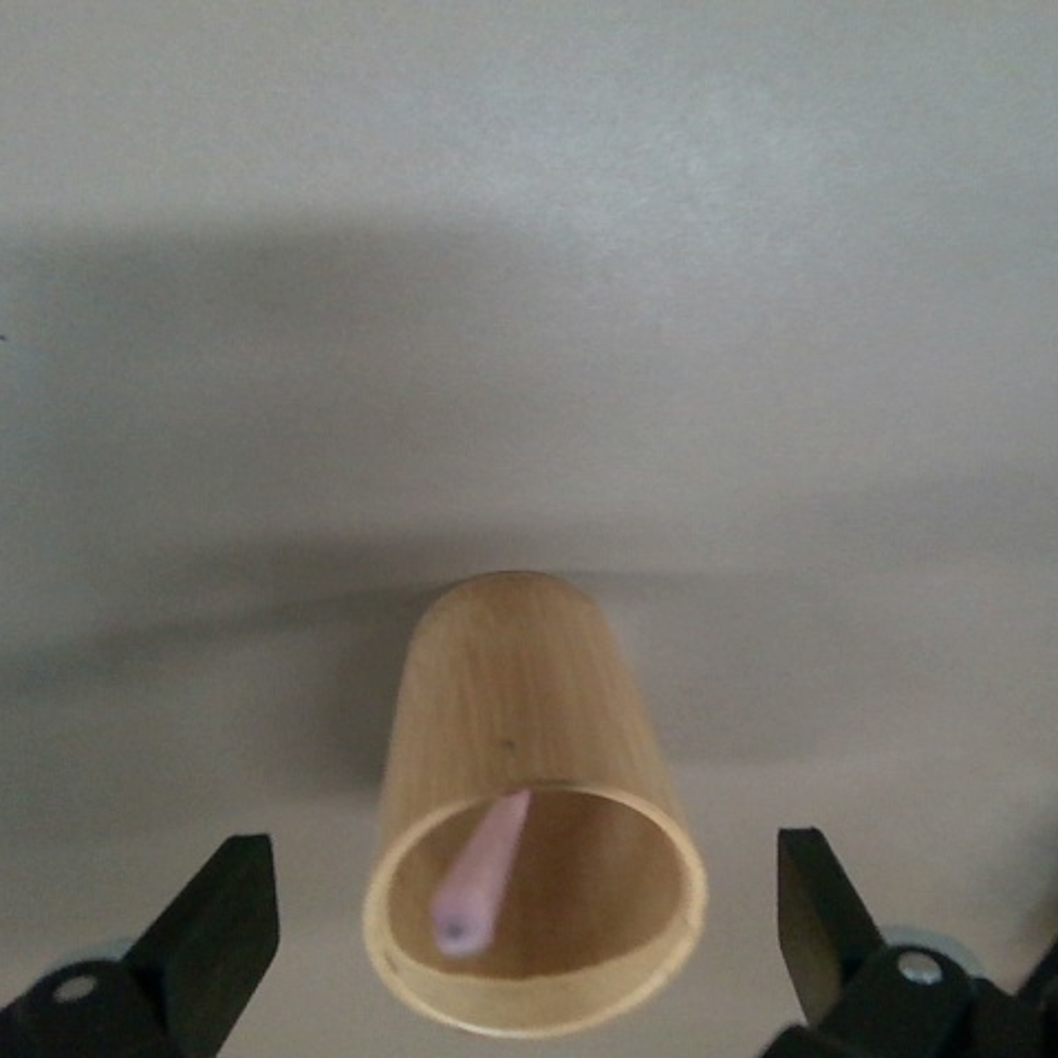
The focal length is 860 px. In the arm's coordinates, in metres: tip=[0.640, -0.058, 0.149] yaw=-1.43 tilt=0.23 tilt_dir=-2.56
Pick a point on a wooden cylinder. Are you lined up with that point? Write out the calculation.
Wooden cylinder: pixel (521, 695)
Where the gripper would land: (510, 561)
Offset right in the picture ≈ 0.001 m
Offset up in the picture ≈ -0.010 m
Picture right, in the arm's axes = (cos(yaw), sin(yaw)) = (cos(-1.43), sin(-1.43)) = (0.140, -0.990)
Picture up, in the arm's axes = (-sin(yaw), cos(yaw)) = (0.990, 0.140)
Move = offset right × picture right + offset up × picture up = 0.001 × (0.140, -0.990) + (-0.010) × (0.990, 0.140) = (-0.010, -0.002) m
Goal = tip + move = (0.640, -0.058) + (-0.010, -0.002) = (0.630, -0.060) m
Length of the move = √((-0.010)² + (-0.002)²) = 0.010 m
Lined up (within 0.02 m)? 0.010 < 0.02, so yes
